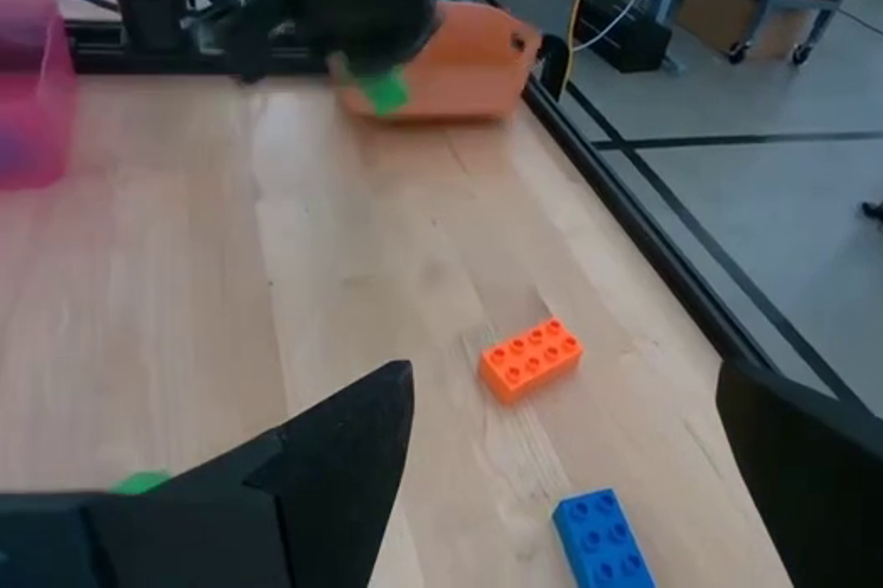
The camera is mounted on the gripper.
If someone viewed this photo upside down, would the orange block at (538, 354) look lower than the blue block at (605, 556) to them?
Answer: Yes.
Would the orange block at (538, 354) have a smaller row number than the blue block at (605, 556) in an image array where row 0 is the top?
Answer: Yes.
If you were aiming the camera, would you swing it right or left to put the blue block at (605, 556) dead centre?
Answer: Right.
